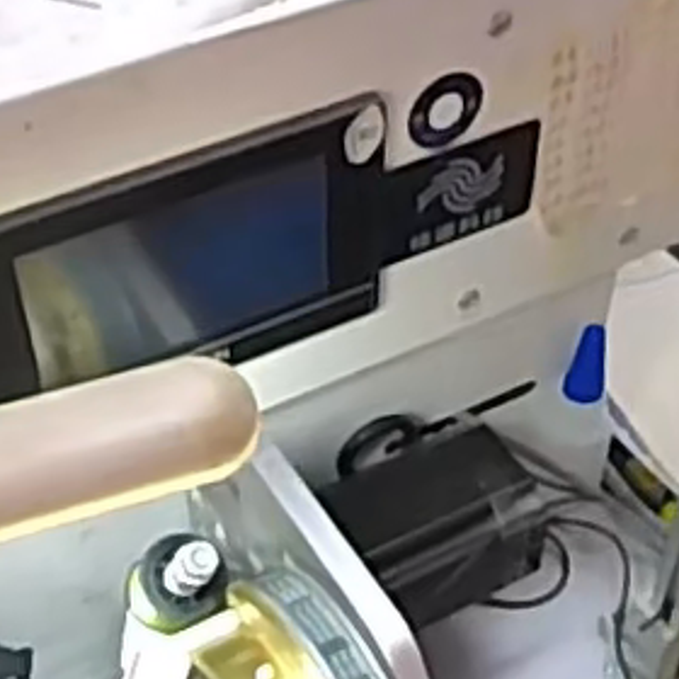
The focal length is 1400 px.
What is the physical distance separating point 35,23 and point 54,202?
0.157 ft

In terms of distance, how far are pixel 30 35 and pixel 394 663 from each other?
0.20 metres

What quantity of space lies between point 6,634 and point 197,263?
250 mm

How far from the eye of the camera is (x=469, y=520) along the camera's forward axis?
547 mm

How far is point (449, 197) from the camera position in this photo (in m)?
0.46

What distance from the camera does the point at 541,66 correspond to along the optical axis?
0.45m

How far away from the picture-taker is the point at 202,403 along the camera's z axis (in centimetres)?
26.6

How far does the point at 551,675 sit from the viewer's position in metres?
0.61

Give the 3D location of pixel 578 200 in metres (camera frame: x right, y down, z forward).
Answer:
(0.084, -0.049, 0.500)

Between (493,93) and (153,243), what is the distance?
0.31 meters

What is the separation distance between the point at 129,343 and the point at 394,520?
0.13 m

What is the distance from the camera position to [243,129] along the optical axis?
39.9cm

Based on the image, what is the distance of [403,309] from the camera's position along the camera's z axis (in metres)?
0.50

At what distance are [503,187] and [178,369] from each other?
0.741 ft

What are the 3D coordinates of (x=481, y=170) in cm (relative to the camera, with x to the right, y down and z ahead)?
(4.6, -5.4, 46.2)

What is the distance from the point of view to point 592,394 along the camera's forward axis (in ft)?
2.05

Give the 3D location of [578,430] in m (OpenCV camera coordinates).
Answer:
(0.109, 0.042, 0.642)

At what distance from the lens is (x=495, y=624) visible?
2.084 ft
